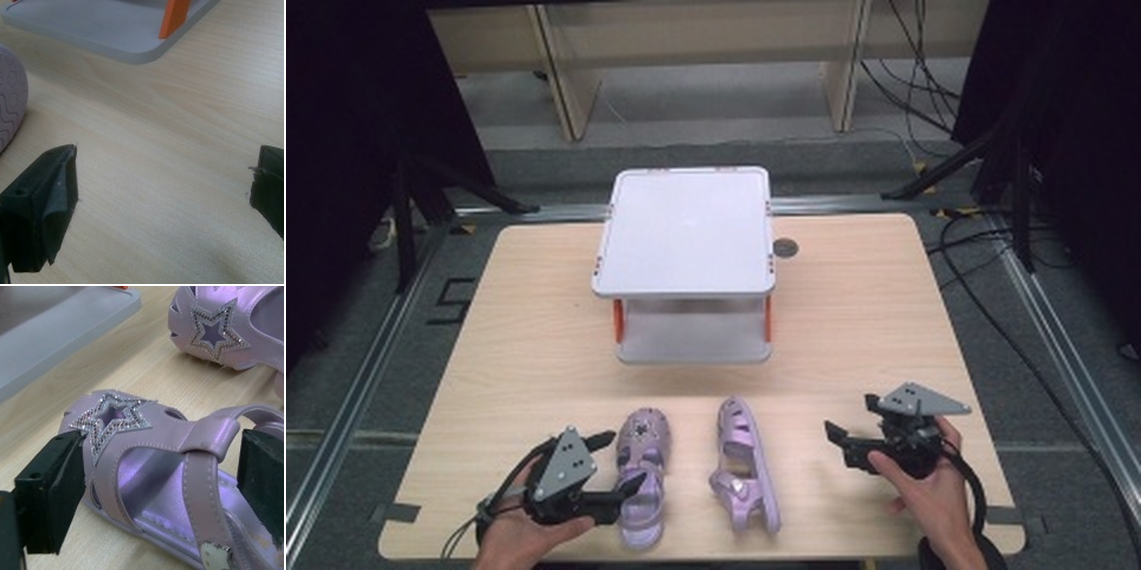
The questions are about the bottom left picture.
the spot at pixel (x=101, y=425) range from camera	12.0 cm.
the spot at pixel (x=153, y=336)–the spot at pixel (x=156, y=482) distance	16.8 cm.
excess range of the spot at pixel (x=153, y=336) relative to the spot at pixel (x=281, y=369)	9.7 cm.
